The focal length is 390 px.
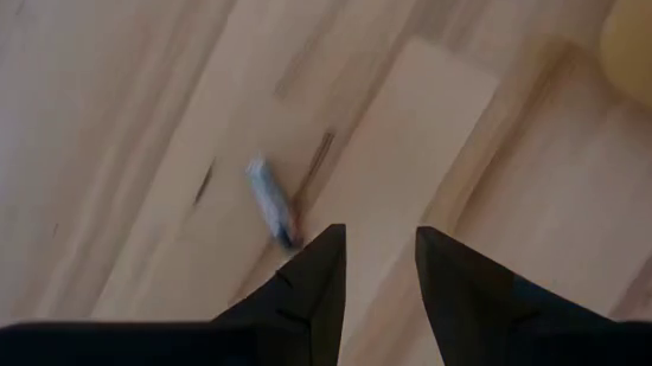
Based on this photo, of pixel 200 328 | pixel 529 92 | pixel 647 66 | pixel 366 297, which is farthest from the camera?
pixel 366 297

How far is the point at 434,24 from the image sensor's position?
15.2 centimetres

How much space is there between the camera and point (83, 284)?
18.8cm

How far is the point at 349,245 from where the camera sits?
0.559 ft

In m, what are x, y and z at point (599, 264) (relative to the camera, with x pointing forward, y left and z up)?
(0.159, -0.117, -0.035)

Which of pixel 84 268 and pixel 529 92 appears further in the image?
pixel 84 268

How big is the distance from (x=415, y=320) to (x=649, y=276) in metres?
0.101

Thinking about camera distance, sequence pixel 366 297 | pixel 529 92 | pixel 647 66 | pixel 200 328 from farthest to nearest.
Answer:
pixel 366 297 > pixel 529 92 > pixel 647 66 > pixel 200 328

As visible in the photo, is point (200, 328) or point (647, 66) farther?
point (647, 66)

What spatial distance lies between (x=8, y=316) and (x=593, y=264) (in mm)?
274

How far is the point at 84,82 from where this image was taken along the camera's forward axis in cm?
17.3

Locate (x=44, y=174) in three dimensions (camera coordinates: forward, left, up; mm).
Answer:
(182, 130, 4)

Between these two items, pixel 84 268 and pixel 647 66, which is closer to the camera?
pixel 647 66

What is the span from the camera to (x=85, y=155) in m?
0.178

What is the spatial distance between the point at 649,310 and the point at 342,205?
140mm

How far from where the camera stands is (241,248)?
176mm

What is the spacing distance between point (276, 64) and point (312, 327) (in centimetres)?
12.9

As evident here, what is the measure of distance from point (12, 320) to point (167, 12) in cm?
16.7

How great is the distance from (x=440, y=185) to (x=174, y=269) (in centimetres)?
12.6

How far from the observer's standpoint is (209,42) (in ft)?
0.539

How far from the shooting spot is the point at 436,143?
159 millimetres

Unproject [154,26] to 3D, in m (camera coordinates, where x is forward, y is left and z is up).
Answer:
(0.166, 0.073, 0.067)

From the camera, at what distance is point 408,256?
16.8cm
